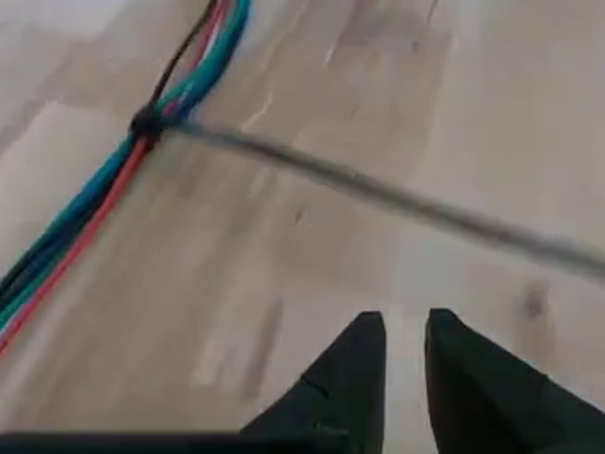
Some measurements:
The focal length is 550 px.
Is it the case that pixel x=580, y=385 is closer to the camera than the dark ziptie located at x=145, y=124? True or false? True.
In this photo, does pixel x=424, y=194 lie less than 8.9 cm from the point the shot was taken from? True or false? False.
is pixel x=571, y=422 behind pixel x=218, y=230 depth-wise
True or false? False.
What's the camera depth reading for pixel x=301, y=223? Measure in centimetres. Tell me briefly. 17.0 cm, roughly.
